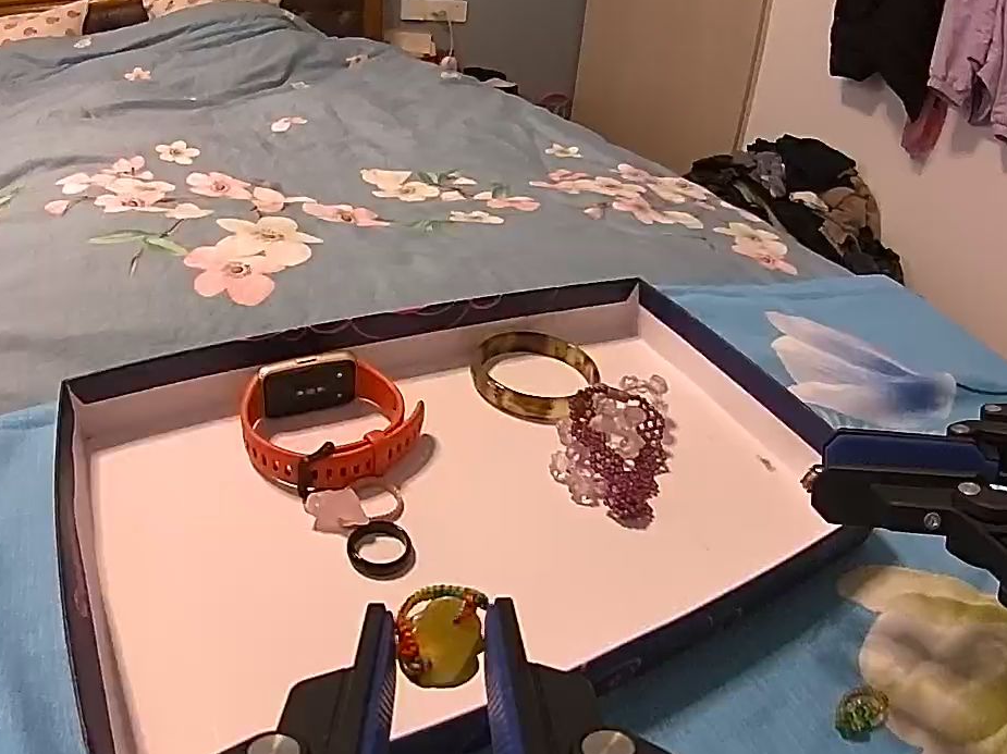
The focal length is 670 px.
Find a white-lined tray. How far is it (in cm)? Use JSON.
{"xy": [124, 579], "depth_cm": 21.0}
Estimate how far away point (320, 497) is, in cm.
23.5
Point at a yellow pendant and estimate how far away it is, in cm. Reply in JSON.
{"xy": [441, 645], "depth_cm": 11.5}
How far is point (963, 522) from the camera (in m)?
0.133
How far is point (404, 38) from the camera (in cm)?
205.1
